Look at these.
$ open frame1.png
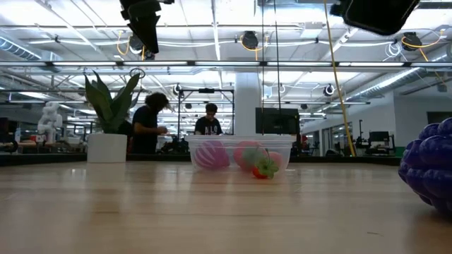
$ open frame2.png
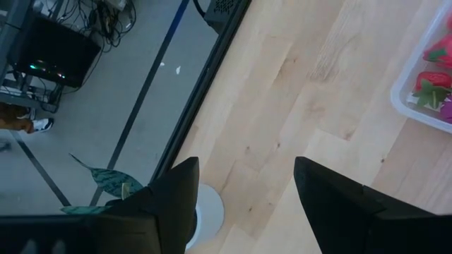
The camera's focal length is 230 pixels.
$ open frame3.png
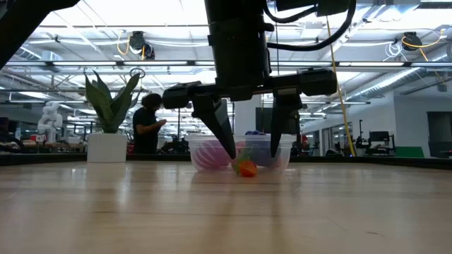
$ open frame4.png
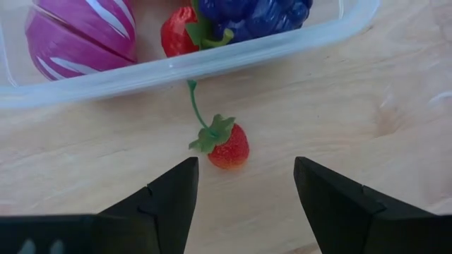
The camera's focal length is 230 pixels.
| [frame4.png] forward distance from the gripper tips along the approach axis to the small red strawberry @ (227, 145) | 16mm. |
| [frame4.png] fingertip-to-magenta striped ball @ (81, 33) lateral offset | Left: 71mm. |
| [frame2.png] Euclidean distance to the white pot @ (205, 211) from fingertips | 254mm. |
